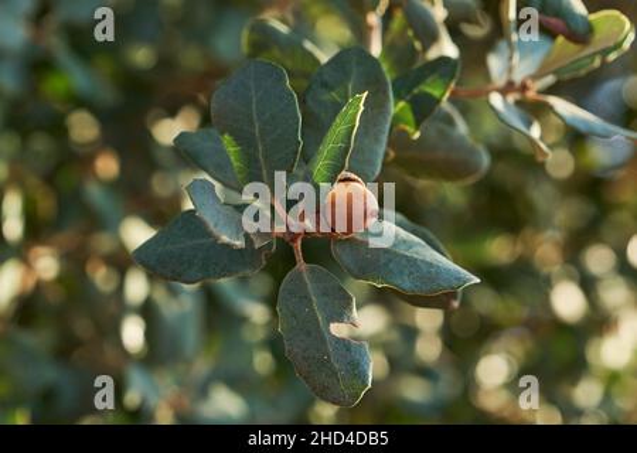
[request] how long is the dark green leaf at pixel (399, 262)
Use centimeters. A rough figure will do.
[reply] 4 cm
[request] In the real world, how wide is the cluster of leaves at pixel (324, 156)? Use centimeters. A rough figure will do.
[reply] 8 cm
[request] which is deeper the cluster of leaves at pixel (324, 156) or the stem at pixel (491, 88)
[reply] the stem
